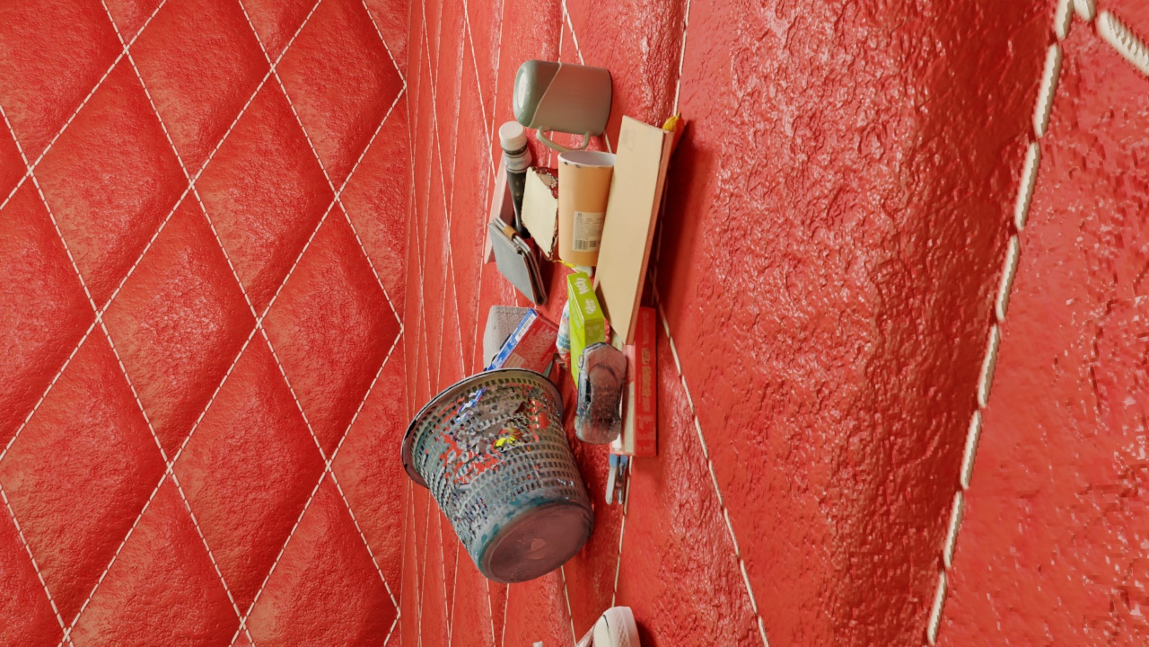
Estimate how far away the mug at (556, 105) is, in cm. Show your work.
Edge pixels: (513, 105), (611, 105)
Physical size across the view ≈ 12.1 cm
Apparent size = 611 - 513 = 98 px
Focal length ≈ 820 px
Distance from the camera = focal length × physical size / apparent size = 820 × 12.1 / 98 = 101.2 cm
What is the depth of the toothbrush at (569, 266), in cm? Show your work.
Edge pixels: (552, 259), (593, 275)
Physical size across the view ≈ 6.0 cm
Apparent size = √((593 - 552)² + (275 - 259)²) = 44 px
Distance from the camera = focal length × physical size / apparent size = 820 × 6.0 / 44 = 111.8 cm
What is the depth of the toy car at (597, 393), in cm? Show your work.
Edge pixels: (605, 343), (595, 444)
Physical size across the view ≈ 10.4 cm
Apparent size = √((605 - 595)² + (444 - 343)²) = 101 px
Distance from the camera = focal length × physical size / apparent size = 820 × 10.4 / 101 = 84.4 cm
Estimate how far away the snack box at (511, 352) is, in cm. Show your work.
Edge pixels: (501, 306), (462, 424)
Physical size across the view ≈ 17.2 cm
Apparent size = √((501 - 462)² + (424 - 306)²) = 124 px
Distance from the camera = focal length × physical size / apparent size = 820 × 17.2 / 124 = 113.7 cm
